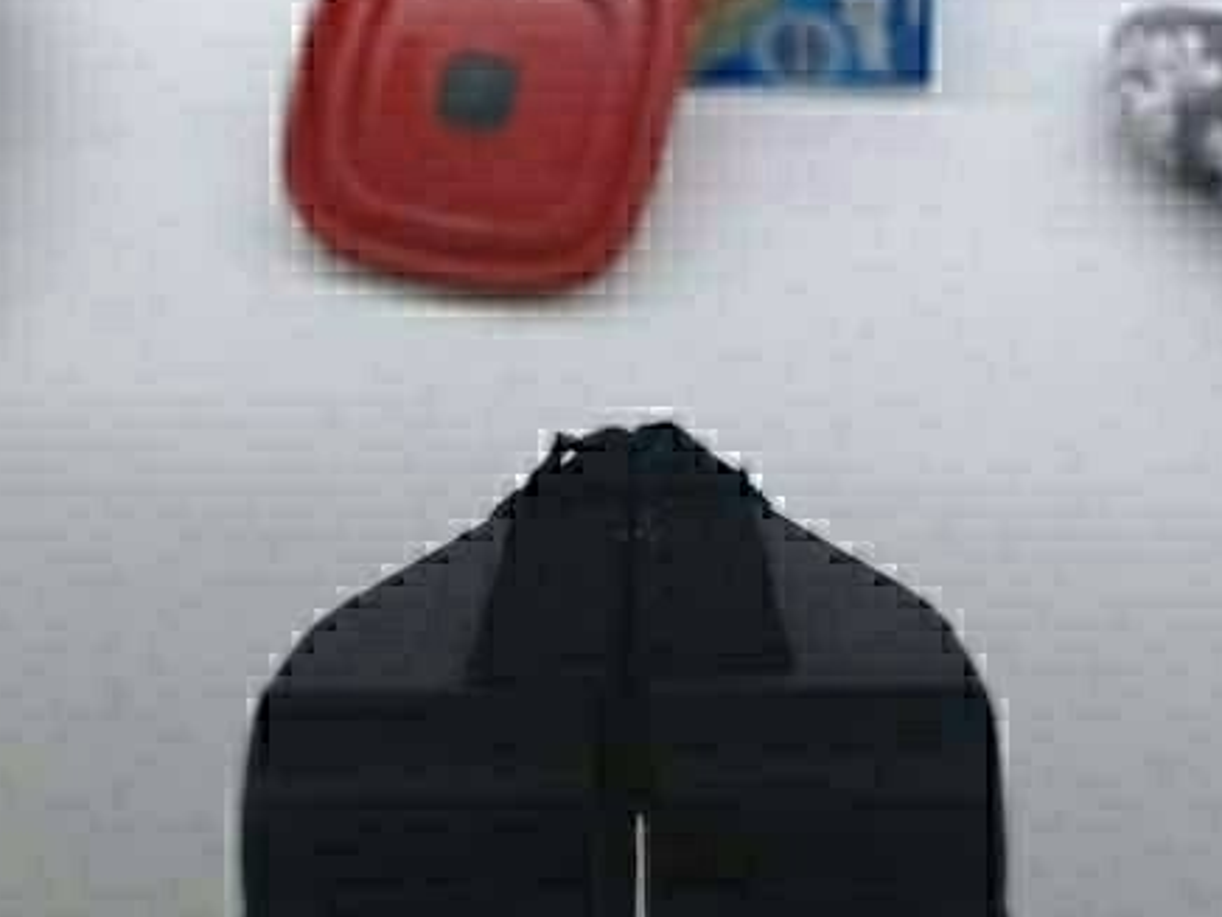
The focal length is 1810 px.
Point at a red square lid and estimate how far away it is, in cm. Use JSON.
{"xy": [489, 85], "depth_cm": 62.5}
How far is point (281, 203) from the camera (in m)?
0.651
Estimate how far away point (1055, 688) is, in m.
0.519
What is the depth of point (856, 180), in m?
0.641
